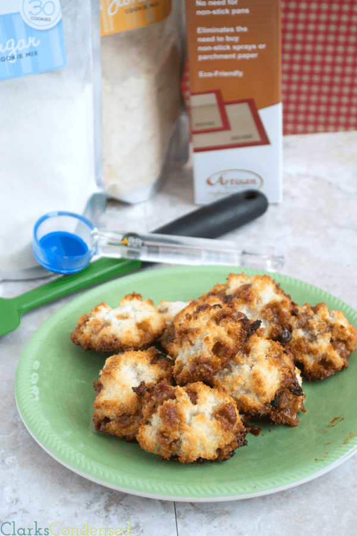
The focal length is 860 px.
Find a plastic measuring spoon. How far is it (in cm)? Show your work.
Pixel: (88, 242)
Endpoints: (34, 238), (282, 258)
Size in the image = sqrt((282 - 34)^2 + (258 - 238)^2) = 249 px
Actual size ≈ 18.1 cm
Distance = focal length * actual size / size in the image = 860 * 18.1 / 249 = 62.5 cm
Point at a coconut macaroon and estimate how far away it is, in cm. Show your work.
Pixel: (190, 423)
Endpoints: (144, 416), (246, 430)
Size in the image = sqrt((246 - 144)^2 + (430 - 416)^2) = 103 px
Actual size ≈ 5.4 cm
Distance = focal length * actual size / size in the image = 860 * 5.4 / 103 = 45.1 cm
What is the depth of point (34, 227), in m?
0.596
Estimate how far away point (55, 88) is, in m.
0.572
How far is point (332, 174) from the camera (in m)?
0.774
